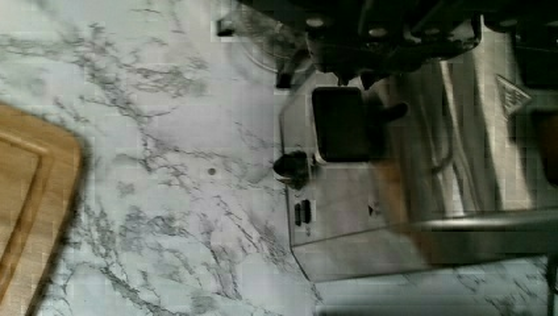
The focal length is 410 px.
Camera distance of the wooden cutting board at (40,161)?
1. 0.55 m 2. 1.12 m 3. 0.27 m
3
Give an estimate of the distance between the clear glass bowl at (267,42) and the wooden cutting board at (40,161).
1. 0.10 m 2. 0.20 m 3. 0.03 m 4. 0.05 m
2
